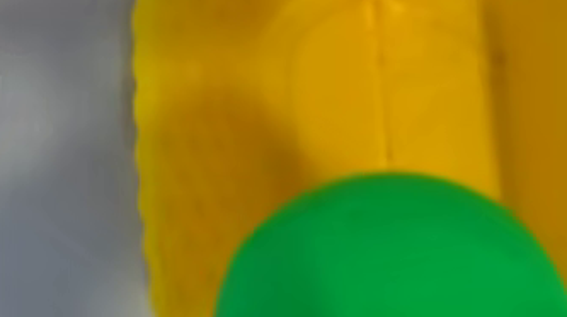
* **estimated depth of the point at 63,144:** 37.2 centimeters.
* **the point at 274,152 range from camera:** 34.1 centimeters.
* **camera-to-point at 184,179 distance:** 27.2 centimeters.
